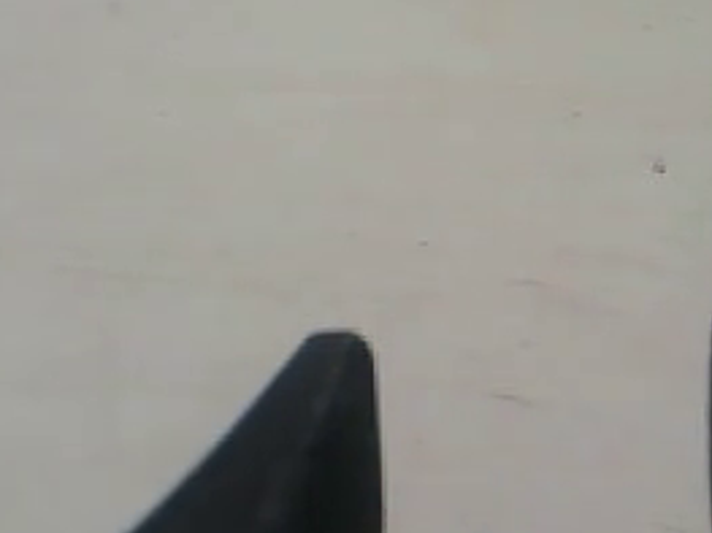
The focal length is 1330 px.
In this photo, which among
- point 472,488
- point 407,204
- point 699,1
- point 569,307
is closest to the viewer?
point 472,488

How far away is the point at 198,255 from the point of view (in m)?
0.388

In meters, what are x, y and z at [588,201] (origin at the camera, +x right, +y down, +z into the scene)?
(0.068, -0.018, 0.392)

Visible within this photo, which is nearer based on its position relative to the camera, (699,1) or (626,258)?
(626,258)

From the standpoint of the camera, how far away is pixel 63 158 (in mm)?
425

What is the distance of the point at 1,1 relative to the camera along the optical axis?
0.494 metres

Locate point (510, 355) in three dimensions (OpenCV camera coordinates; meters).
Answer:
(0.040, 0.023, 0.352)

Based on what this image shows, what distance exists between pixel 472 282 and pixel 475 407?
4.3 centimetres

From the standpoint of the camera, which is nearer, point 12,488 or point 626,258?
point 12,488

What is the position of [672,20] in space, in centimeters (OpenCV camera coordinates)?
(11.1, -8.6, 45.8)

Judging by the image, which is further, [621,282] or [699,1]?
[699,1]

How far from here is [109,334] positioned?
36.9 centimetres

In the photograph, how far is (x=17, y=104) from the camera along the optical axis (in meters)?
0.448

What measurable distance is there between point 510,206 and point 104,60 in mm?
157

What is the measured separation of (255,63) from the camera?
0.456 metres

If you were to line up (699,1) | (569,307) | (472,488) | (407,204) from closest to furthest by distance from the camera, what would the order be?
(472,488) < (569,307) < (407,204) < (699,1)

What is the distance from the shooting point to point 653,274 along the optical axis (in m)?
0.368

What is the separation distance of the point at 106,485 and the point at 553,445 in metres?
0.105

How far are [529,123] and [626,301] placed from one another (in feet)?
0.272

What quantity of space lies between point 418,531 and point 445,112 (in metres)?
0.156

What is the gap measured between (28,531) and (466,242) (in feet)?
0.441

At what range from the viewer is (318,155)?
1.370ft

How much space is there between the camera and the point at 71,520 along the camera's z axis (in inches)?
12.91
